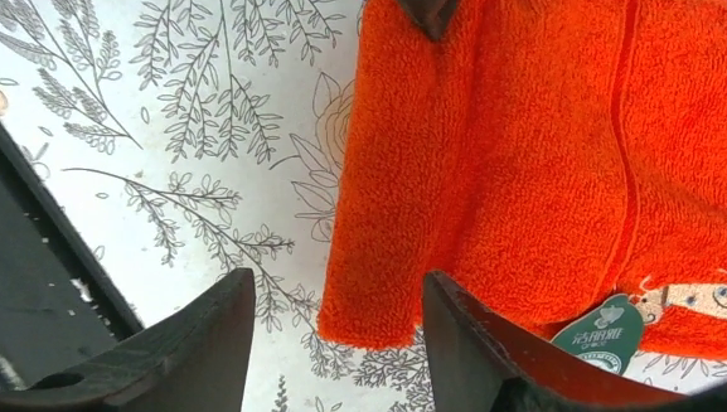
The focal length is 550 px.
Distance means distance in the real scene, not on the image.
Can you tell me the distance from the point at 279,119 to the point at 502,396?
0.15 m

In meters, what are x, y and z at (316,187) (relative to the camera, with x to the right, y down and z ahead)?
(-0.018, -0.007, 0.203)

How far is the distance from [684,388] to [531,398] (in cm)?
20.4

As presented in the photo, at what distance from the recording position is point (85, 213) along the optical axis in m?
0.20

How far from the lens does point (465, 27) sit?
17.6 centimetres

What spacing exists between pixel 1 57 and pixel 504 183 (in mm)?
182

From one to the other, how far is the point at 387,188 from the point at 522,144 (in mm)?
52

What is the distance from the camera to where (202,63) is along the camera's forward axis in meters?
0.19

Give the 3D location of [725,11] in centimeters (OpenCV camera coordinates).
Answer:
(12.7, -6.8, 19.8)

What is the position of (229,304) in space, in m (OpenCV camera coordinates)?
(-0.028, 0.021, 0.114)

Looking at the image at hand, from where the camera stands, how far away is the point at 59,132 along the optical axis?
19.2cm

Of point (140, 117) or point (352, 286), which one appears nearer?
point (352, 286)

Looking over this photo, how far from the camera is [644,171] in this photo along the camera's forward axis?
192 mm

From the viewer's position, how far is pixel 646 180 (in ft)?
0.63

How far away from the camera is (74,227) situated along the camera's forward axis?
0.645 ft

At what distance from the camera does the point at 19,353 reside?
0.655 feet

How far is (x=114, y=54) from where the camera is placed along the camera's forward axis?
0.19 meters

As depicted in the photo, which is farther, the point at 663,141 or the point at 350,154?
the point at 663,141

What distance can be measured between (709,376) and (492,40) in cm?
16.5

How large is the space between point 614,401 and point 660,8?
177 mm
